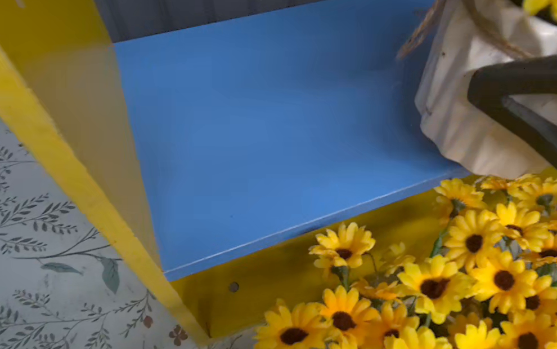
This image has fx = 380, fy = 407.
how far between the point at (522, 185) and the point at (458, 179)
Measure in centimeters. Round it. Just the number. 6
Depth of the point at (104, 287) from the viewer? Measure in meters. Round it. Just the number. 0.36
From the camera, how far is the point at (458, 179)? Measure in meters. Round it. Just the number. 0.26
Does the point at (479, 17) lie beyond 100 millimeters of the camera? yep
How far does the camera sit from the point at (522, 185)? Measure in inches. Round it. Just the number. 11
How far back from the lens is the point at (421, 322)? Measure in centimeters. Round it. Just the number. 21
